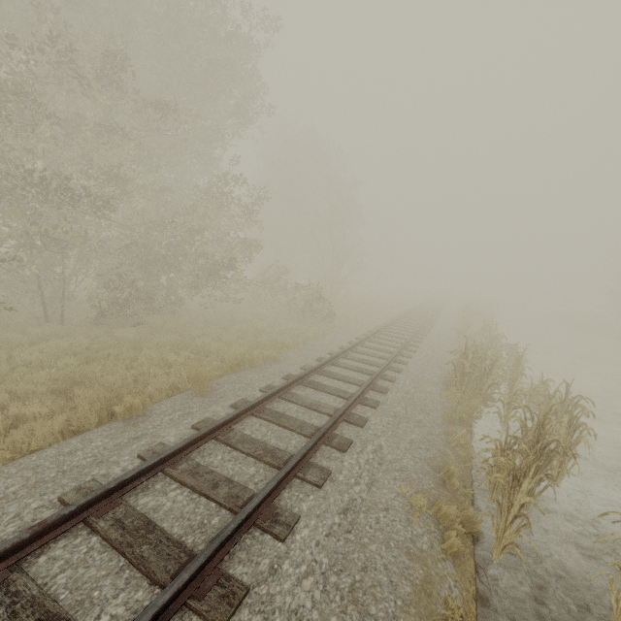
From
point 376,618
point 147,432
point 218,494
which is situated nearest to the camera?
point 376,618

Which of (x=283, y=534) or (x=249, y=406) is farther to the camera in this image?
(x=249, y=406)

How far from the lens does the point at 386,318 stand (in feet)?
65.7

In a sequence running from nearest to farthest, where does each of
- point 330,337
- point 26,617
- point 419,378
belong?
1. point 26,617
2. point 419,378
3. point 330,337

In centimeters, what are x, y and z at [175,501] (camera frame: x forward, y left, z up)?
(384, 167, -236)

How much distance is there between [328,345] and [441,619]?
9302 millimetres

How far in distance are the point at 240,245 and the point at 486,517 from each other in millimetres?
13241

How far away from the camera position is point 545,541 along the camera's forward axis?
493 cm

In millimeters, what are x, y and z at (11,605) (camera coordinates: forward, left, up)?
(2539, 2448, -2416)

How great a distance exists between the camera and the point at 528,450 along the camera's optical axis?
504 centimetres

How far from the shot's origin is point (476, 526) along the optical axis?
466 cm

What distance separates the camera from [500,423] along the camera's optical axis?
352 inches

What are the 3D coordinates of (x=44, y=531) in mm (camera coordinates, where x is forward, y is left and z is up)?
(3100, 2659, -2204)

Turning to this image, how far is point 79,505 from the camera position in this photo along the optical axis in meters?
3.34

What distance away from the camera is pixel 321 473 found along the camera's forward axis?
4570 millimetres

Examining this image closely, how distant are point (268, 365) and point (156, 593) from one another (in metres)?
6.60

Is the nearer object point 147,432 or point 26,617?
point 26,617

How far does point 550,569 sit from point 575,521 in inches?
63.4

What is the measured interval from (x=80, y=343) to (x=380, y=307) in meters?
21.2

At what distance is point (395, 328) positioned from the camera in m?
16.6

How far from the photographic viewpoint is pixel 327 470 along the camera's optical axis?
4.67 meters

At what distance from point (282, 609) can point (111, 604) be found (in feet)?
4.89

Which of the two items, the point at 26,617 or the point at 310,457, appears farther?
the point at 310,457
